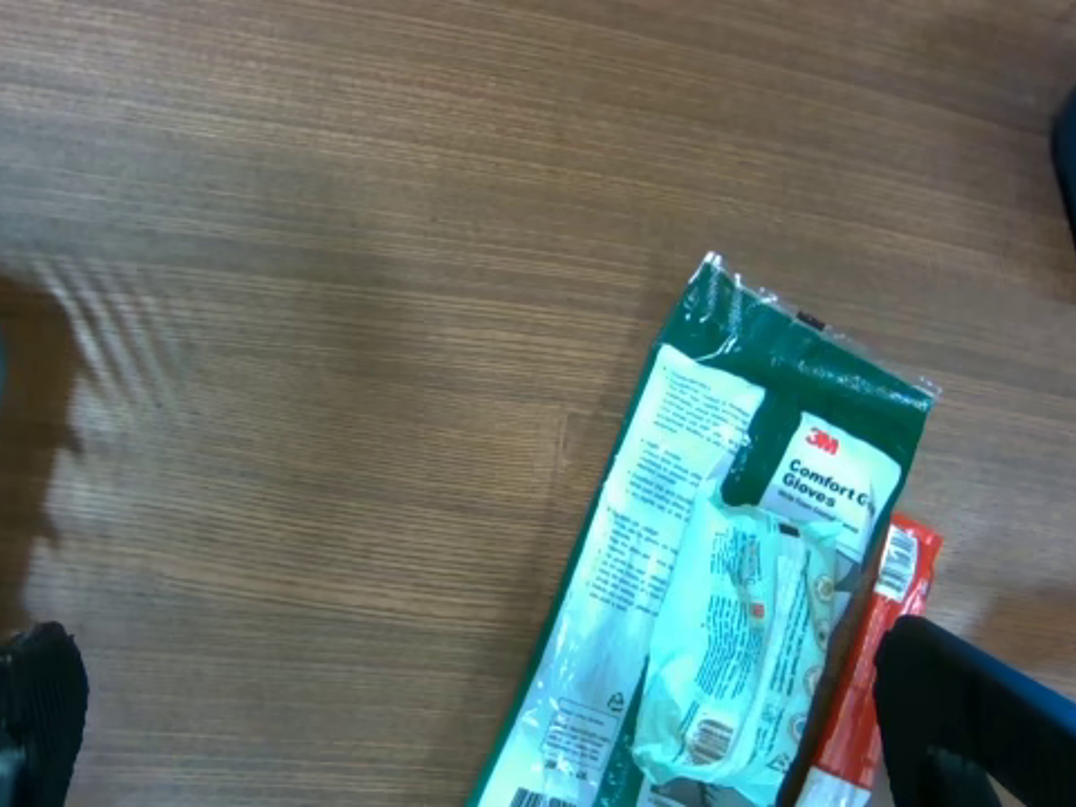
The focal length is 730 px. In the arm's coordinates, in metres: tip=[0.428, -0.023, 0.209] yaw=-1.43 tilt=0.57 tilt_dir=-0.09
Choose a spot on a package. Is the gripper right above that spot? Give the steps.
Package: pixel (756, 388)
Going straight down, the gripper lands at: (419, 535)
Error right in the image: about 0.149 m
Error up in the image: about 0.065 m
Image right, in the arm's axes = (cos(yaw), sin(yaw)) = (cos(-1.43), sin(-1.43)) = (0.140, -0.990)
Image up, in the arm's axes = (-sin(yaw), cos(yaw)) = (0.990, 0.140)
Move = error right * image right + error up * image up = 0.149 * (0.140, -0.990) + 0.065 * (0.990, 0.140) = (0.085, -0.138) m
Goal = tip + move = (0.428, -0.023) + (0.085, -0.138) = (0.513, -0.161) m
Distance to move = sqrt(0.085^2 + (-0.138)^2) = 0.162 m
Lined up (within 0.02 m)? 0.162 >= 0.02, so no
